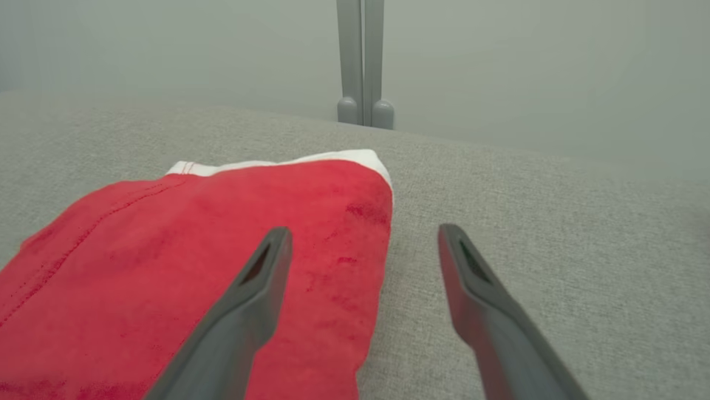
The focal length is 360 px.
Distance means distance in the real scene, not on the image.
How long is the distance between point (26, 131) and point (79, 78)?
0.596 meters

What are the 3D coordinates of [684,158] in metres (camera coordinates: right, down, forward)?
(0.517, -0.065, 0.568)

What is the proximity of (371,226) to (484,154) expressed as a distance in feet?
0.643

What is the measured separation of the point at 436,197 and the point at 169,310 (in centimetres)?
18.4

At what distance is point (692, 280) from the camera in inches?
8.14

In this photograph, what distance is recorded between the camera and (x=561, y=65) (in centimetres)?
54.0

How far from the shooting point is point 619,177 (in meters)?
0.295

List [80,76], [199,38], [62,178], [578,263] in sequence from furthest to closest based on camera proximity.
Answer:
1. [80,76]
2. [199,38]
3. [62,178]
4. [578,263]

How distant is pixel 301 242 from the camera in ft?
0.500

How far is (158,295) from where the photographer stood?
14.5cm

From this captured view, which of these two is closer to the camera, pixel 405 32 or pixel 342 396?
pixel 342 396

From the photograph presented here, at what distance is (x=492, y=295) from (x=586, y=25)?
0.568 meters

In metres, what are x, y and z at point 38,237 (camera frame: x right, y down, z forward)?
(-0.143, 0.017, 0.160)

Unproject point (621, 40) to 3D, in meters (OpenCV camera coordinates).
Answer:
(0.364, -0.218, 0.498)

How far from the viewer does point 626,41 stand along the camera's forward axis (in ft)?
1.630

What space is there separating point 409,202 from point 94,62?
2.794 ft

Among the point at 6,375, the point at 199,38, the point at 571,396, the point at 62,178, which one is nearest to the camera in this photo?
the point at 571,396

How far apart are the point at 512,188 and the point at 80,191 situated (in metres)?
0.325

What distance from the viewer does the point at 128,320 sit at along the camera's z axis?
14.0cm

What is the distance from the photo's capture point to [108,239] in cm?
15.8

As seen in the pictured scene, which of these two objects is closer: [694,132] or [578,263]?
[578,263]

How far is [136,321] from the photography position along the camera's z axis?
139 mm

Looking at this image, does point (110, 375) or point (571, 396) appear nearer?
point (571, 396)
